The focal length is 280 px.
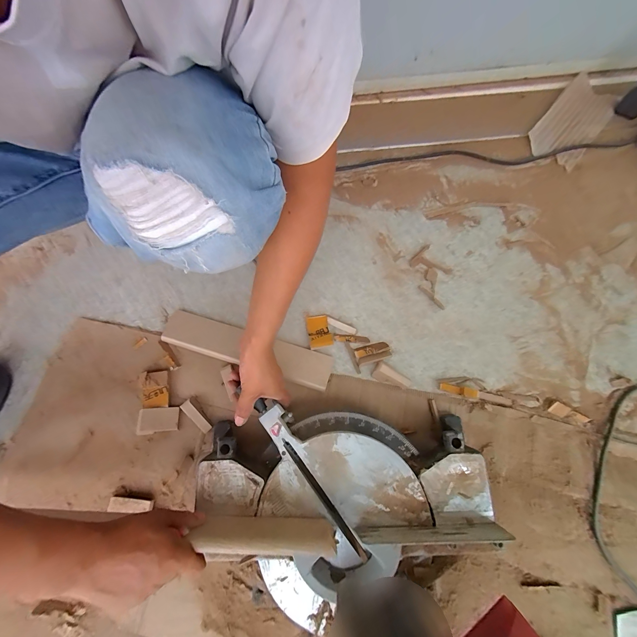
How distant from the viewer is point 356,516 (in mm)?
411

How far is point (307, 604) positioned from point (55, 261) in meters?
0.797

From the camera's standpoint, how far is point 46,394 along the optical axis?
53.5 cm

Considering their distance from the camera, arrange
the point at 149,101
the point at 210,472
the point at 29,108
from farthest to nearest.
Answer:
the point at 210,472 → the point at 29,108 → the point at 149,101

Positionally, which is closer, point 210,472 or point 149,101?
point 149,101

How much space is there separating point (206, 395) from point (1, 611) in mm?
428

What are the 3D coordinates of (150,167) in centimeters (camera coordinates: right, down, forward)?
(-10.5, -9.5, 17.5)

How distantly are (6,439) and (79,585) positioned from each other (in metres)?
0.408

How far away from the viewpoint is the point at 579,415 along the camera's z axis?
509 millimetres

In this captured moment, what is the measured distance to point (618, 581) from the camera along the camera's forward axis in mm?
437

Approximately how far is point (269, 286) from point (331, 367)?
0.232 metres

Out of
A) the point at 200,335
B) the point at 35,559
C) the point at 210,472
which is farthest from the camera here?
the point at 200,335

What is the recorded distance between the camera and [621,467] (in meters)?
0.478

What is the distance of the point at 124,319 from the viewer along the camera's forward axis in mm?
580

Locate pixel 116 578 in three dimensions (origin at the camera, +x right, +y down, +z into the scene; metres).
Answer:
(-0.215, 0.277, 0.297)

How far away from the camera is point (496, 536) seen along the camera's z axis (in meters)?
0.378

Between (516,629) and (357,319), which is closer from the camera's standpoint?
(516,629)

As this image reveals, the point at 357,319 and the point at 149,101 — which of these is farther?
the point at 357,319

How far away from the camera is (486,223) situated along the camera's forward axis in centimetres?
64.3

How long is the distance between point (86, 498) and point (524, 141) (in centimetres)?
121.2

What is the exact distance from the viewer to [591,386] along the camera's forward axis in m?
0.530

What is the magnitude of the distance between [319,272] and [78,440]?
558 mm

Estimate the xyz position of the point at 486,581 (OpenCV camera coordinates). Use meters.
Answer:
(0.267, 0.419, 0.444)
